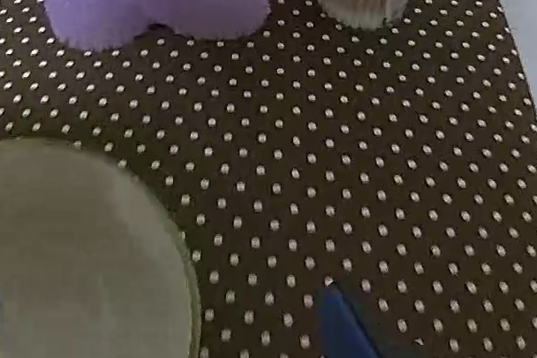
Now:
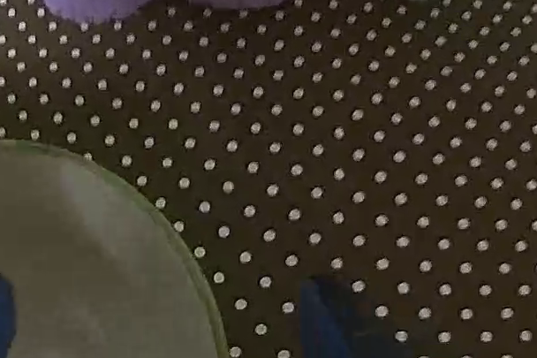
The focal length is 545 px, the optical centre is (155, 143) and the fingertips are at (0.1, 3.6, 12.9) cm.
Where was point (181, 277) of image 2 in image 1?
[172, 254]
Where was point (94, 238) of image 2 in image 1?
[102, 223]
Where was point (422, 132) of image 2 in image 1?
[366, 140]
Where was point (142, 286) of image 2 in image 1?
[140, 260]
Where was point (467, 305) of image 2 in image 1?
[405, 282]
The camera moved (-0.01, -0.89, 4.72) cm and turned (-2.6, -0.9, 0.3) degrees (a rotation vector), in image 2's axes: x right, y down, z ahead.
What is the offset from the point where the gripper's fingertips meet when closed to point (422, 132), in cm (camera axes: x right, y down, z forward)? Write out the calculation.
Match in image 1: (366, 140)
Lens distortion: too large to triangulate
Depth by eye ≈ 19.2 cm
Right of the camera ≈ 10.3 cm
Down from the camera ≈ -0.4 cm
Offset = (right, down, depth) − fingertips = (10.3, -0.4, 19.2) − (0.1, 3.6, 12.9) = (10.2, -4.0, 6.3) cm
Between the fingers? no
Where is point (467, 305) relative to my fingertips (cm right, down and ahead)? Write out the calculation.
Match in image 1: (405, 282)
Lens distortion: too large to triangulate
Depth by eye ≈ 16.0 cm
Right of the camera ≈ 10.8 cm
Down from the camera ≈ 5.6 cm
Offset = (right, down, depth) − fingertips = (10.8, 5.6, 16.0) − (0.1, 3.6, 12.9) = (10.7, 2.0, 3.1) cm
Between the fingers? no
